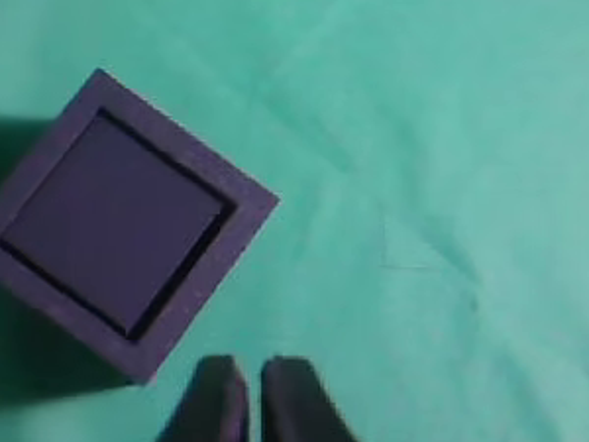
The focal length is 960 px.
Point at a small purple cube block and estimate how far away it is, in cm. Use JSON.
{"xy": [118, 222], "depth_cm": 34.1}
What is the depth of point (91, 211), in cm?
34.1
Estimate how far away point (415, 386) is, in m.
0.42
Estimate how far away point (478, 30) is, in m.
0.46
